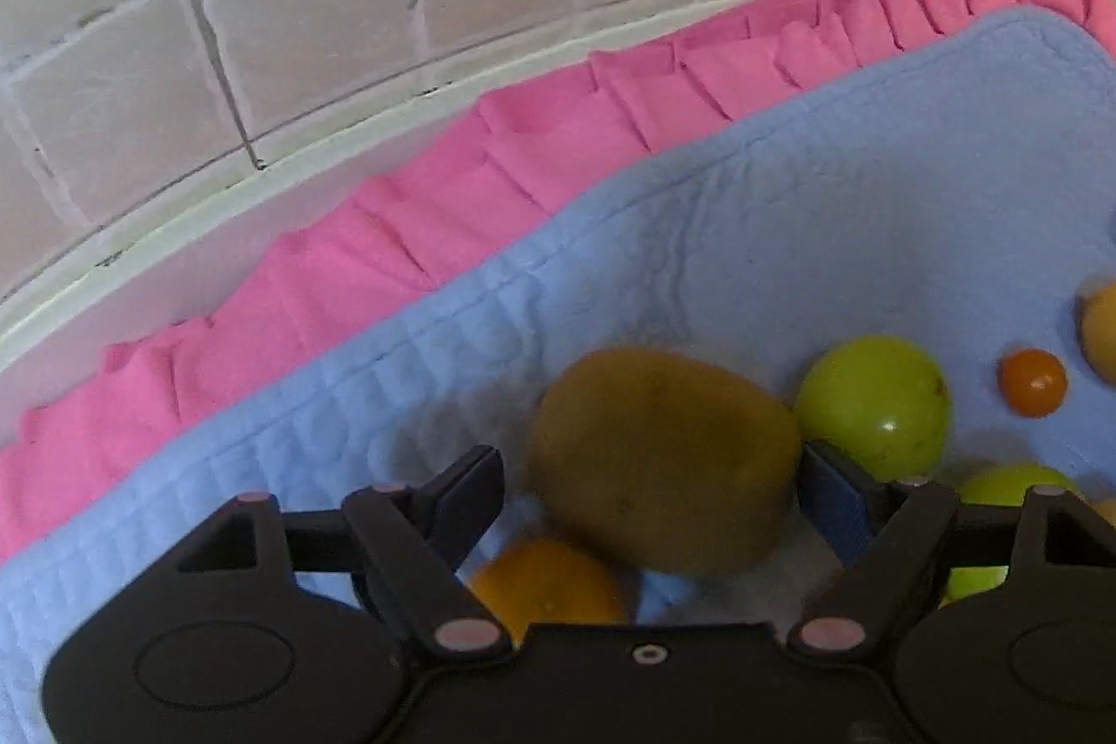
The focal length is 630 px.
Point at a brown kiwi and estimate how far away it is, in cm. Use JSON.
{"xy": [662, 459], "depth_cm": 12.8}
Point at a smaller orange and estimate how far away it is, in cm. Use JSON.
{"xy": [1034, 384], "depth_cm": 18.6}
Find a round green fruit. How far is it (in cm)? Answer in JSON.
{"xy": [876, 396], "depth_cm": 15.6}
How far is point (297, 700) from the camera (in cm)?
4.4
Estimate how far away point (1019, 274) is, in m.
0.237
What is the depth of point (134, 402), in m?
0.155
